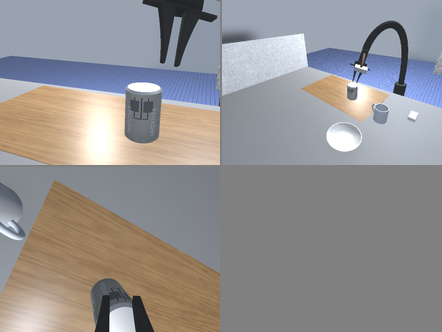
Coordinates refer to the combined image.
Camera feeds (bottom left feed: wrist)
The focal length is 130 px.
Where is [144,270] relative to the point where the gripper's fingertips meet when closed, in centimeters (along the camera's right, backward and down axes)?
(7.4, -20.1, 0.9)

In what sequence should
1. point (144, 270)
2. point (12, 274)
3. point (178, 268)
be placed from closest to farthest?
point (12, 274)
point (144, 270)
point (178, 268)

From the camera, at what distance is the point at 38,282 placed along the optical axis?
0.844ft

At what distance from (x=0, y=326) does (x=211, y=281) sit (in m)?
0.519

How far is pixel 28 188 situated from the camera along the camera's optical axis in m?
0.232

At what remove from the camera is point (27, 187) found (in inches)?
9.13

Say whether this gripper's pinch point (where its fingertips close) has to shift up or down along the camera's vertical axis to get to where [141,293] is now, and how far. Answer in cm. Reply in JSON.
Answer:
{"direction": "down", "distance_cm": 6.7}

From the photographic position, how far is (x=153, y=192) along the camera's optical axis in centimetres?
28.9

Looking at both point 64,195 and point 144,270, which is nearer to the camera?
point 64,195

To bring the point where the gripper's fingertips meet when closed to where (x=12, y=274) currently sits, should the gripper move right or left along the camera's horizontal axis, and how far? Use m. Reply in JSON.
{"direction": "left", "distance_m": 0.194}

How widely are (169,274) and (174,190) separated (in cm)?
20.3

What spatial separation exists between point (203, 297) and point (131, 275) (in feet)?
0.777

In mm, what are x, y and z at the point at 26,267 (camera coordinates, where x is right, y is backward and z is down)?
(-161, -249, 35)

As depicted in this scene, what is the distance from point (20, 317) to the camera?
0.258m

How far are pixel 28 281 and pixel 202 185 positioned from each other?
1.478 ft

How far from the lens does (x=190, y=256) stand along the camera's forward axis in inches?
13.28

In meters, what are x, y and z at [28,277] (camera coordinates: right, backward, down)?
(-0.159, -0.252, 0.055)

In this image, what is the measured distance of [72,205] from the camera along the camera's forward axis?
0.830 feet

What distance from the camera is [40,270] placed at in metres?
0.256

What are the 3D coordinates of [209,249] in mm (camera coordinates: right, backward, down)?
(268, -349, 1)

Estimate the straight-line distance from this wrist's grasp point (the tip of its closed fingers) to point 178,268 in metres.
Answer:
0.279

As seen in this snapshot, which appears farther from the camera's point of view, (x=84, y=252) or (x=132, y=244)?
(x=132, y=244)

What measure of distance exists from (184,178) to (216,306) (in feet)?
1.228

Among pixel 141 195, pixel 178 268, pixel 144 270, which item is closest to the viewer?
pixel 141 195

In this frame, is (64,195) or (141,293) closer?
(64,195)

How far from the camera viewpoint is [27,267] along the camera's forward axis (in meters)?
0.249

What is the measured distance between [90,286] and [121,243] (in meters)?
0.118
